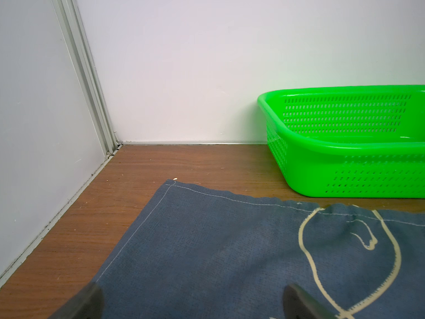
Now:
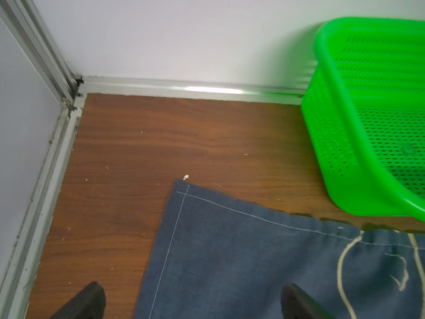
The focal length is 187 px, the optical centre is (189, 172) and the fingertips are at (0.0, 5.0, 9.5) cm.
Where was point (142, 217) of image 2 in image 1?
[138, 197]
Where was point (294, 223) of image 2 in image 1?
[257, 201]
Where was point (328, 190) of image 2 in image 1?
[286, 180]
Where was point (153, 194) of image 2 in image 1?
[149, 187]
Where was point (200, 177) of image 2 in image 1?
[185, 179]
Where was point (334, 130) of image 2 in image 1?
[278, 140]
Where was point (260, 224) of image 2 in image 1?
[227, 202]
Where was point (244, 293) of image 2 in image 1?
[207, 241]
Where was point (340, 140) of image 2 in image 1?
[280, 141]
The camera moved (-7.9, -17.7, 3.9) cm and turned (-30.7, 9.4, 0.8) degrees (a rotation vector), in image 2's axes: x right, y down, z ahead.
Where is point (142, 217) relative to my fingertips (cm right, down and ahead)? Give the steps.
In image 1: (138, 197)
Lens distortion: small
Corrected for the turn = (138, 197) rotated by (30.7, -9.4, -0.8) degrees = (96, 91)
Shift in y = 91 - 217 = -126 px
Pixels from centre = 91 - 172 = -81 px
Depth = (focal length * move down - pixels from centre * move ahead) / shift = (187 * (-17.7) - (-81) * 3.9) / (-126) = (-3309.9 - (-315.9)) / (-126) = -2994 / (-126) = 23.8 cm
Right of the camera ≈ -5.9 cm
Down from the camera ≈ 5.3 cm
Offset = (right, down, depth) - fingertips = (-5.9, 5.3, 23.8) - (0.0, 5.0, 9.5) = (-5.9, 0.3, 14.3) cm
Between the fingers? no
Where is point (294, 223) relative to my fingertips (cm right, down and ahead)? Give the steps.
In image 1: (257, 201)
Lens distortion: small
Corrected for the turn = (257, 201) rotated by (30.7, -9.4, -0.8) degrees = (226, 97)
Shift in y = 97 - 223 = -126 px
Pixels from centre = 97 - 172 = -75 px
Depth = (focal length * move down - pixels from centre * move ahead) / shift = (187 * (-17.7) - (-75) * 3.9) / (-126) = (-3309.9 - (-292.5)) / (-126) = -3017.4 / (-126) = 23.9 cm
Right of the camera ≈ 13.4 cm
Down from the camera ≈ 6.1 cm
Offset = (right, down, depth) - fingertips = (13.4, 6.1, 23.9) - (0.0, 5.0, 9.5) = (13.4, 1.1, 14.4) cm
Between the fingers? no
